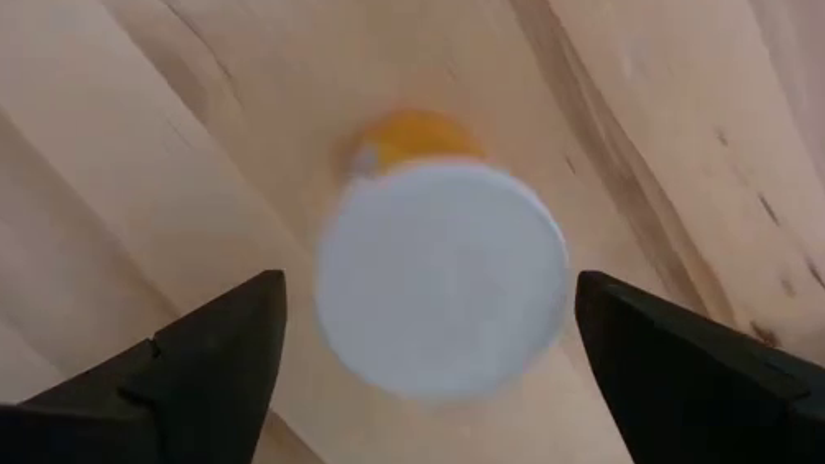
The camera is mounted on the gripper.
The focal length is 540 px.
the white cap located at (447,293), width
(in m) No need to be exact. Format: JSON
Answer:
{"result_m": 0.04}
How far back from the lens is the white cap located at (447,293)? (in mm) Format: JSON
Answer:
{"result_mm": 91}
